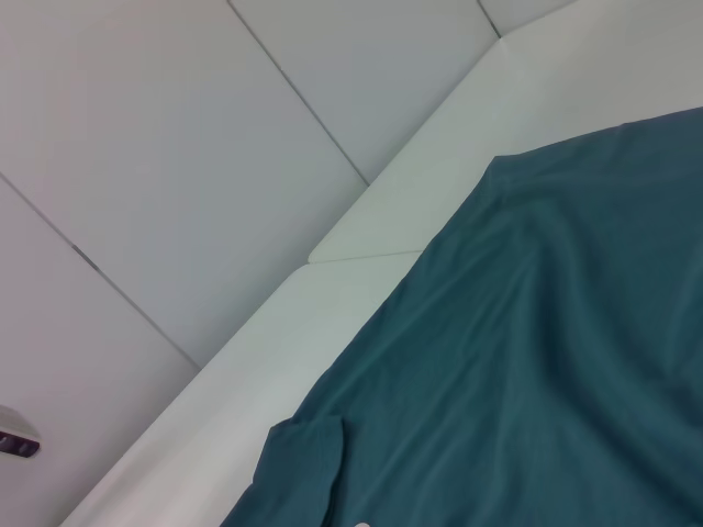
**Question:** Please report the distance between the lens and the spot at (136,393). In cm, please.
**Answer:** 93.6 centimetres.

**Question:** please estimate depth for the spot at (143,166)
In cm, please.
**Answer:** 92.6 centimetres.

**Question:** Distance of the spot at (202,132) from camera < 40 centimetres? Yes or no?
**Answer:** No.

